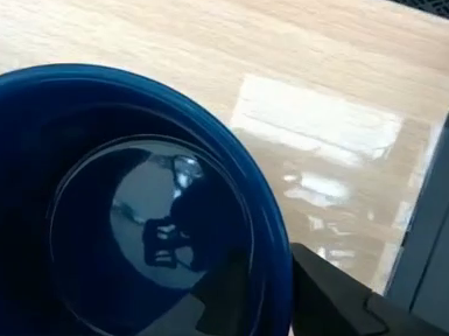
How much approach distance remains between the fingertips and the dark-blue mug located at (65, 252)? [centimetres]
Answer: 2.9 cm
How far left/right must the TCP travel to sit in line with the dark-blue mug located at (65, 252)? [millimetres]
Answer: left: 74 mm
